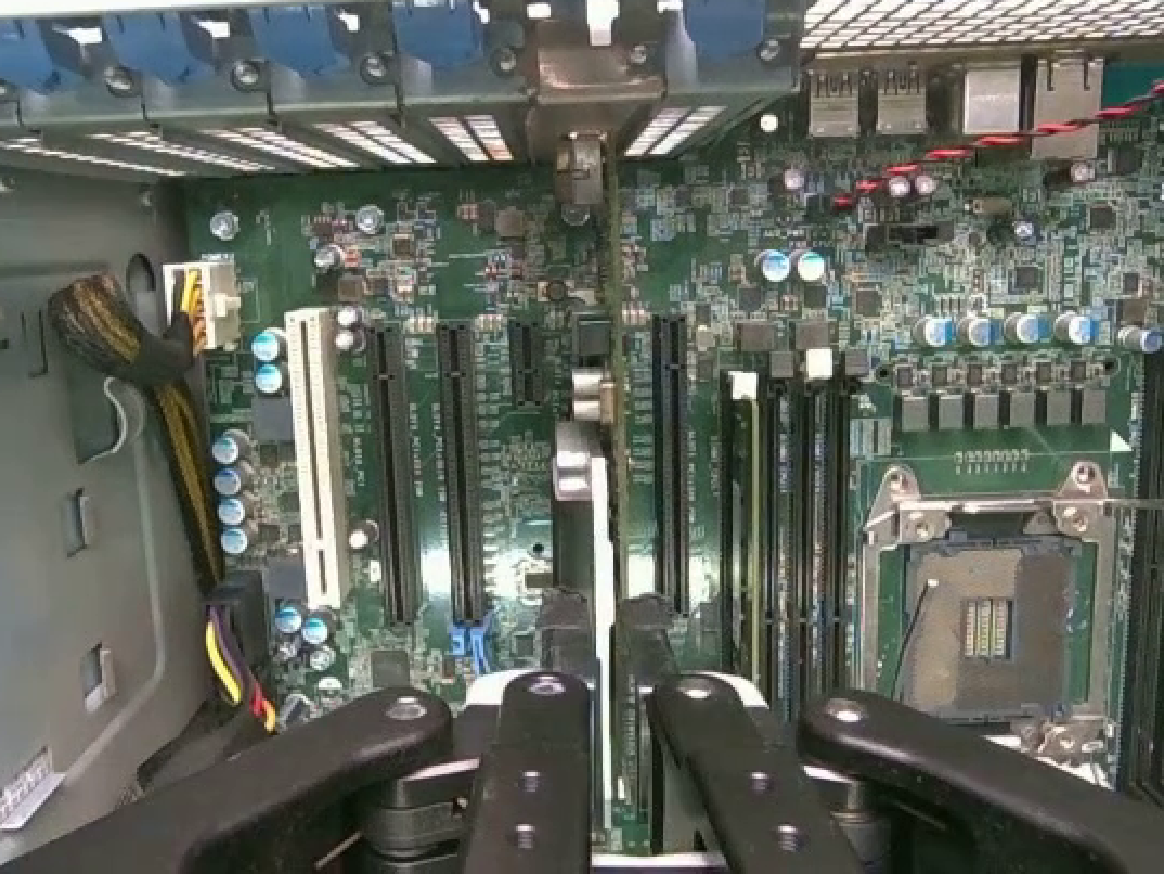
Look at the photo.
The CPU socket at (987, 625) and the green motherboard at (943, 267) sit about 110 mm from each other.
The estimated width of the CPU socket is 48 mm.
